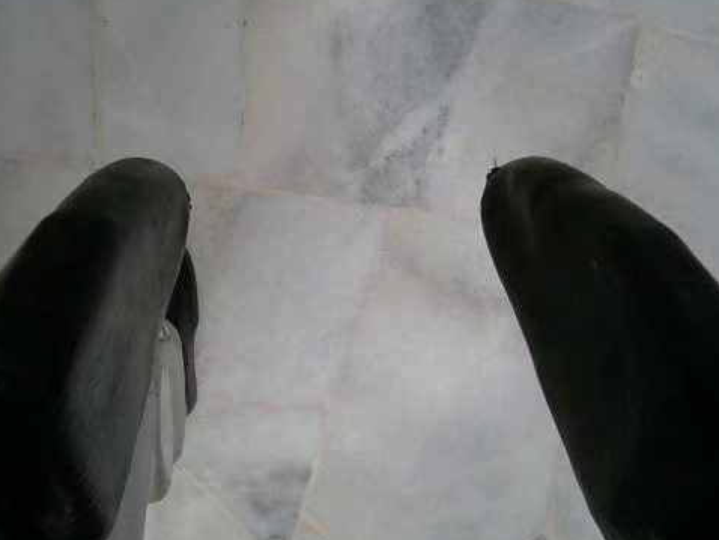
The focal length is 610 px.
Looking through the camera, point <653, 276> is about 6.8 cm away.
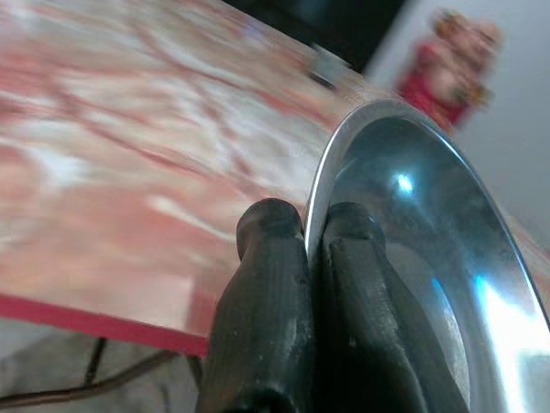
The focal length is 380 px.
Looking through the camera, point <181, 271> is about 20.5 cm away.
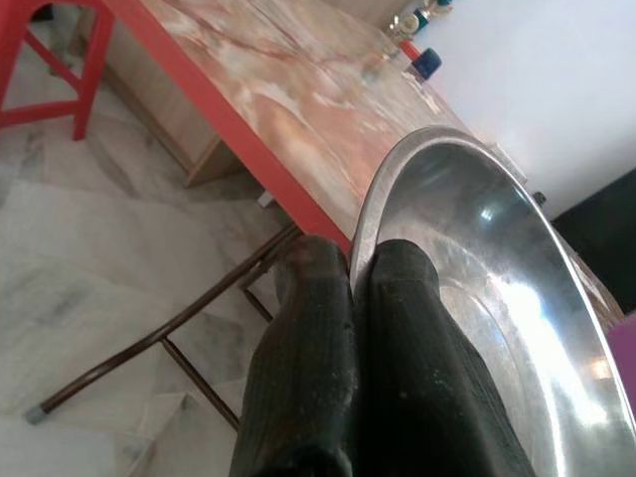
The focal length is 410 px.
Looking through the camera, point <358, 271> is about 9.1 cm away.
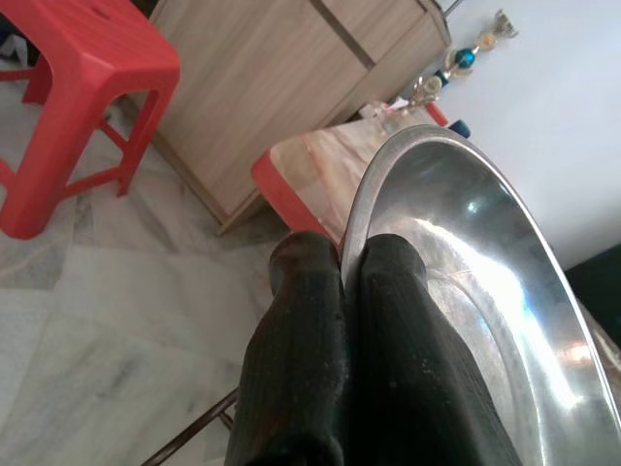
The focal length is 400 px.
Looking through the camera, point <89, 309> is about 84.7 cm away.
